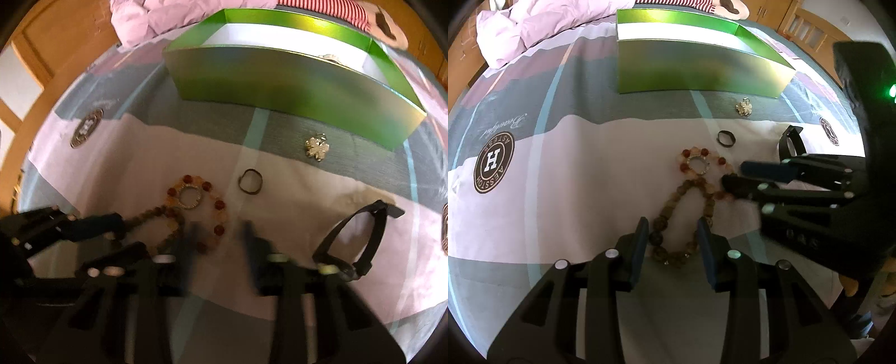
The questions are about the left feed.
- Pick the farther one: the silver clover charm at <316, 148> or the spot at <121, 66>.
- The spot at <121, 66>.
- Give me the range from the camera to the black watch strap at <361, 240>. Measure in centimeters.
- About 10.2 centimeters.
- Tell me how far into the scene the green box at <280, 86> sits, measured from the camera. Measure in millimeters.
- About 132 millimeters.
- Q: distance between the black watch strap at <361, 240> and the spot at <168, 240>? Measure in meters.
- About 0.161 meters.
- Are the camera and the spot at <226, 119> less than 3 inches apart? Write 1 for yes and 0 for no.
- 0
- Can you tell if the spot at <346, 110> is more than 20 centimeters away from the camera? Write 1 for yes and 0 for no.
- 0
